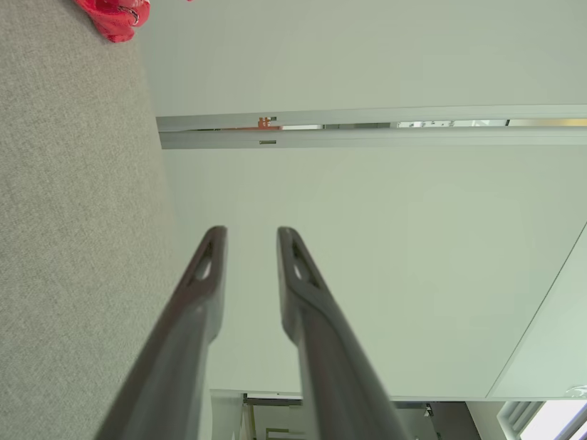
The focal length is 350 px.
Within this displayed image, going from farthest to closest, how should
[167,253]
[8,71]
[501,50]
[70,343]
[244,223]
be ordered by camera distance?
[244,223] > [501,50] > [167,253] > [70,343] > [8,71]

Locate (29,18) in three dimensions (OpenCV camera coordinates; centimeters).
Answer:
(-14.7, -11.4, 17.1)

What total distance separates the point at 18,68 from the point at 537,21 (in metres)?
0.81

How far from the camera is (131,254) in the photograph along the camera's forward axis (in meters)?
0.30

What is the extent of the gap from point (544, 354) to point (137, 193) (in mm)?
1334

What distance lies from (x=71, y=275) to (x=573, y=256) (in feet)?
3.73

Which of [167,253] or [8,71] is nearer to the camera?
[8,71]

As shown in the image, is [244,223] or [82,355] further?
[244,223]

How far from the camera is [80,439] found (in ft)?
0.71

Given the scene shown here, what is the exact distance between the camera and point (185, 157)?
762 millimetres

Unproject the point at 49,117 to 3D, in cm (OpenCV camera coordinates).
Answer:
(-14.6, -6.2, 18.8)

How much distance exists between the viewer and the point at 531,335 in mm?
1119

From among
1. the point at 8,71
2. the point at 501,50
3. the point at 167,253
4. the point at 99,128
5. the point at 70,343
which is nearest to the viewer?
the point at 8,71

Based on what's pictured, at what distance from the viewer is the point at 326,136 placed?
756 millimetres

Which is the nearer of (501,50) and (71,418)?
(71,418)

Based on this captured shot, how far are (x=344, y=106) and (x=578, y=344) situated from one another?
106.3 centimetres

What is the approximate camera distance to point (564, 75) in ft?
2.36

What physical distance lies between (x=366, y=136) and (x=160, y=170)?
1.630ft

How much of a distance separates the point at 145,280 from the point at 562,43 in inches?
32.38

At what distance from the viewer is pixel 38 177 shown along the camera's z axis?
179 millimetres

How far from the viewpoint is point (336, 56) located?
667 mm

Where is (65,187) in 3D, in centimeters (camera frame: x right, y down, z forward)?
(-14.5, -2.1, 20.4)

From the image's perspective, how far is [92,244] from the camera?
0.23 meters
